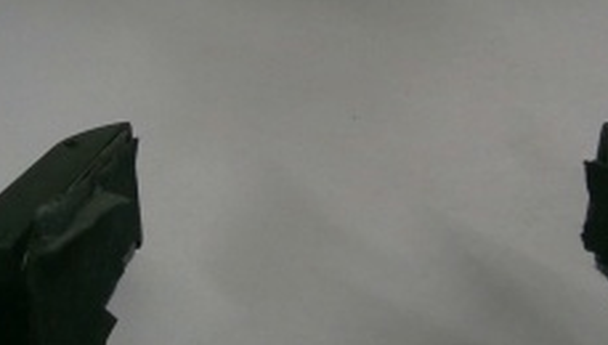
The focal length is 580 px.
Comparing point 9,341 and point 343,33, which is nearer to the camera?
point 9,341

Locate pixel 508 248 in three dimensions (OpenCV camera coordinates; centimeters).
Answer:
(4.5, 1.6, 12.7)

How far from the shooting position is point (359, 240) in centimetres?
12.8

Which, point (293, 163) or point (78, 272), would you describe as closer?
point (78, 272)

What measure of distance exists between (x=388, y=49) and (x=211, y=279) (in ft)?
0.24

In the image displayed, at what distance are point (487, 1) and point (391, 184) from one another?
0.202ft

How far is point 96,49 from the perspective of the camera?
0.488 feet

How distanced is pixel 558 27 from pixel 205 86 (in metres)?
0.10

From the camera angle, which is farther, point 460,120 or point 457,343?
point 460,120

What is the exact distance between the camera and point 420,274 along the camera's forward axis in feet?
0.41

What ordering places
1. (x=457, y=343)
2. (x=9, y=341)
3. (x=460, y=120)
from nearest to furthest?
(x=9, y=341), (x=457, y=343), (x=460, y=120)

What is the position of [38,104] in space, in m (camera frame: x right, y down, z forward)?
(-0.066, -0.017, 0.143)

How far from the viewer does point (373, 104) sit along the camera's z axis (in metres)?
0.14

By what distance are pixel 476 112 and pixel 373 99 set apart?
2.5cm

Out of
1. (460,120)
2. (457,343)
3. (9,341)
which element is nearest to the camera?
(9,341)

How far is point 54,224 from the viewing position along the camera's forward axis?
6.9 centimetres

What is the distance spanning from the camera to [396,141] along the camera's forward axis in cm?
13.7

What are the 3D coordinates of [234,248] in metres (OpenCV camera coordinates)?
(-0.015, 0.016, 0.127)

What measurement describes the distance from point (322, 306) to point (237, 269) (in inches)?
0.77

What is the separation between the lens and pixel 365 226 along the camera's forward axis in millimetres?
129

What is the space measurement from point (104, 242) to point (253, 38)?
0.274 feet

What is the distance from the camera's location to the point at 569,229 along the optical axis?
0.13m

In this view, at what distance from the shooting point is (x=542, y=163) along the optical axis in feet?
0.44
